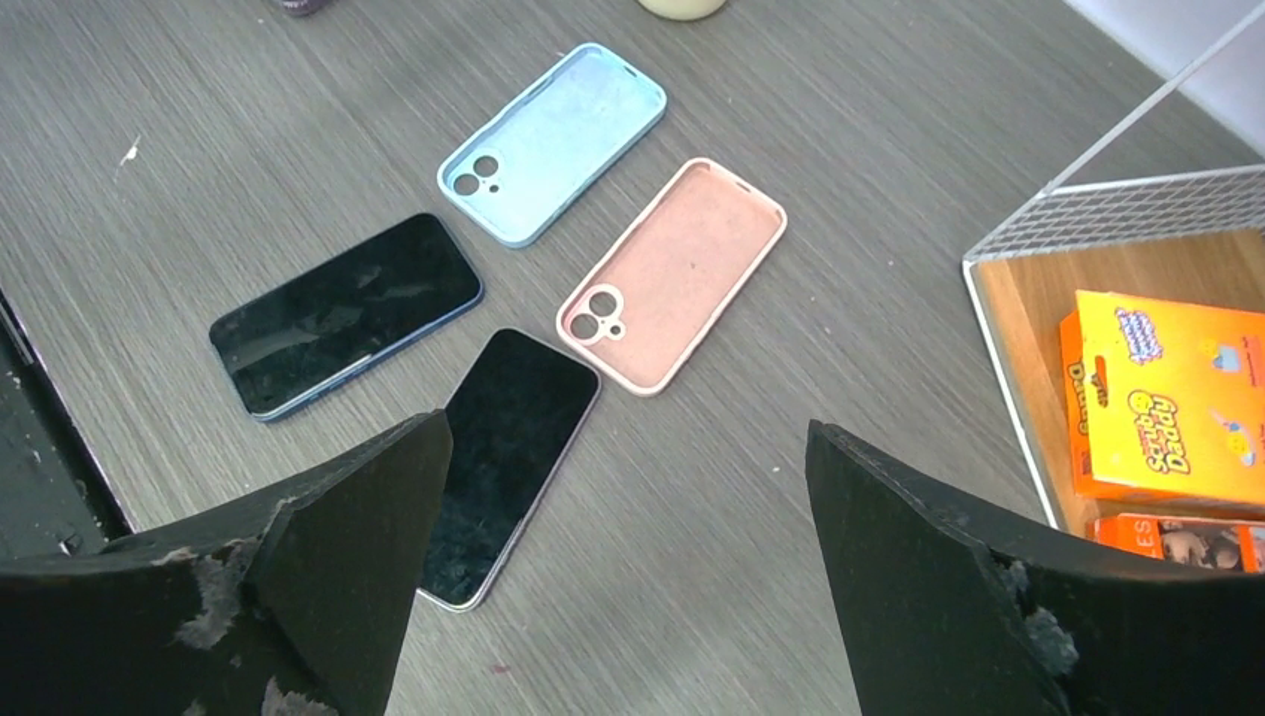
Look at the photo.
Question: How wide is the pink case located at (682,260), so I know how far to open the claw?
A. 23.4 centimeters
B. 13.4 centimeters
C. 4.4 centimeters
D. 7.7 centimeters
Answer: D. 7.7 centimeters

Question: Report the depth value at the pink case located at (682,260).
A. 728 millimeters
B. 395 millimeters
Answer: B. 395 millimeters

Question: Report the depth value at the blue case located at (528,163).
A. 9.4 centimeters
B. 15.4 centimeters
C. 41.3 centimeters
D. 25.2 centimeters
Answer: C. 41.3 centimeters

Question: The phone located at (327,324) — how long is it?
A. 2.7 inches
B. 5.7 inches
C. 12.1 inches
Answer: B. 5.7 inches

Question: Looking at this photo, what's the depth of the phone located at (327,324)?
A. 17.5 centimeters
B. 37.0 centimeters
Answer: B. 37.0 centimeters

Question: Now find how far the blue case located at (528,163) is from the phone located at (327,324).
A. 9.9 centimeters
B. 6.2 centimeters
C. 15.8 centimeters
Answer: C. 15.8 centimeters

